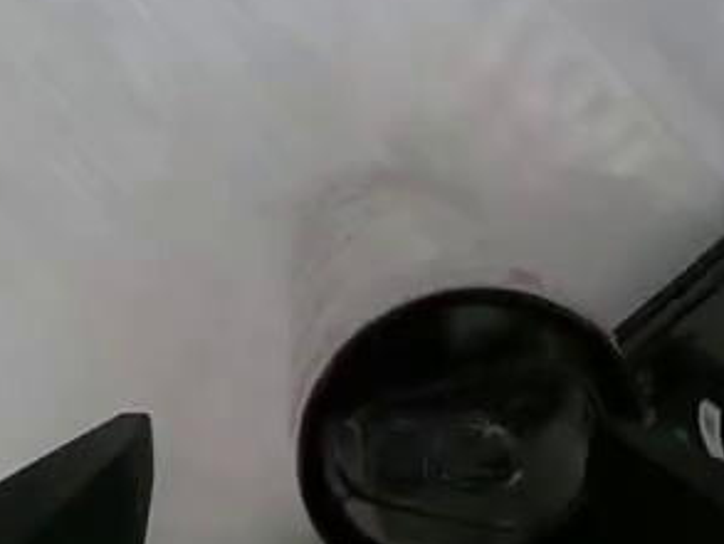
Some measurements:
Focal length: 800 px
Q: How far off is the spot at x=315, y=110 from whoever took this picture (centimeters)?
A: 23.5 cm
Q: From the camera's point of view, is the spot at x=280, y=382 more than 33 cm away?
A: nope
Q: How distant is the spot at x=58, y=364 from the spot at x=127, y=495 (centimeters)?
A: 17.4 cm
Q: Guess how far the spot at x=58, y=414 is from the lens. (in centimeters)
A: 25.3 cm
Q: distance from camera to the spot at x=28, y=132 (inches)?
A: 9.1 in
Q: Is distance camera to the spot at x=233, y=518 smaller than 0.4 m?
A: yep
